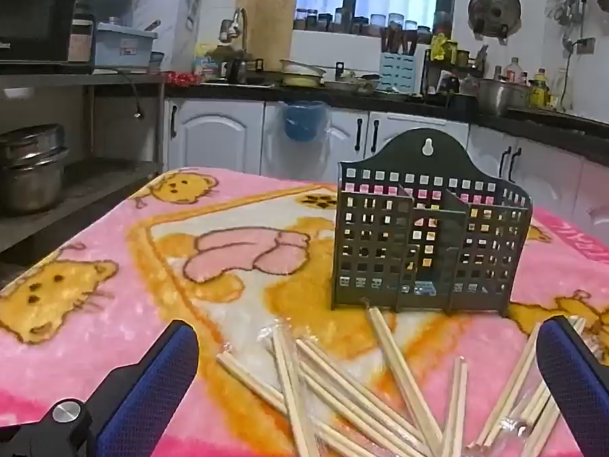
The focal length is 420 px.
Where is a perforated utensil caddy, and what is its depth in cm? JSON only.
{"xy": [427, 230], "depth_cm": 36.2}
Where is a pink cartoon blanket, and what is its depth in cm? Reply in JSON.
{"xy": [225, 251], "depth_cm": 45.7}
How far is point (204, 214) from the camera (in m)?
0.566
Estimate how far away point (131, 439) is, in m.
0.068
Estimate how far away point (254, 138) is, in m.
1.584
